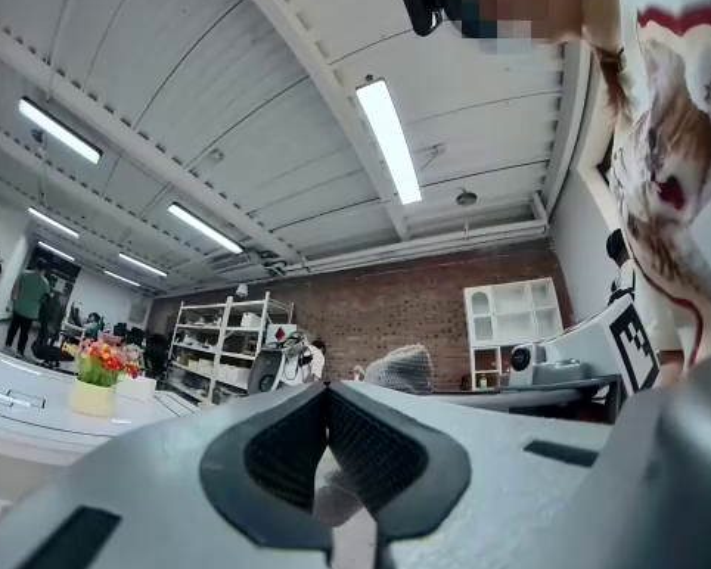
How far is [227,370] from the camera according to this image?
3.09m

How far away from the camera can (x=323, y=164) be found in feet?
7.07

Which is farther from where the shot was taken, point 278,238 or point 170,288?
point 170,288

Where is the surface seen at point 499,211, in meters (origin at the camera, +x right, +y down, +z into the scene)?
(1.970, -0.954, 2.726)

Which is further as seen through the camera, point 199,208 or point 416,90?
point 199,208

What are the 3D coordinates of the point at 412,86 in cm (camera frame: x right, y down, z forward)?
(50.1, -154.6, 138.4)

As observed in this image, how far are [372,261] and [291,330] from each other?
1576 mm

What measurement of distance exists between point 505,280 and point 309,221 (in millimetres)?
2788

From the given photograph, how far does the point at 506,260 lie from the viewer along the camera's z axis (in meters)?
2.73

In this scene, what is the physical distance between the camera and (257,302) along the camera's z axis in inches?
131.27

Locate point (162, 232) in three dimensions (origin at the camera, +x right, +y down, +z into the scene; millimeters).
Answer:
(-3639, -977, 3238)

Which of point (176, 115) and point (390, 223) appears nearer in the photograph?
point (176, 115)

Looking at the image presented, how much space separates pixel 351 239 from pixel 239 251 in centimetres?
178.4

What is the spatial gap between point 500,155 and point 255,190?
2836mm

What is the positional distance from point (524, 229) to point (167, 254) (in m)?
6.72

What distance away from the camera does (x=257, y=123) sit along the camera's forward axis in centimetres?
163.2

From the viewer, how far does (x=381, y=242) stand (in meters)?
3.61

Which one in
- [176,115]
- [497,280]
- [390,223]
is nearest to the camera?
[176,115]

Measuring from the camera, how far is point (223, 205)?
2.53 meters

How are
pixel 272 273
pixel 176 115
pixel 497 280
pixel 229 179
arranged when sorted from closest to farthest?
pixel 176 115 → pixel 229 179 → pixel 497 280 → pixel 272 273

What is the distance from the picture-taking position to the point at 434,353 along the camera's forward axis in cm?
274.8

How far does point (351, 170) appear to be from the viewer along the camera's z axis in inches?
88.21

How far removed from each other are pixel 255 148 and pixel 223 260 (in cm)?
277.3
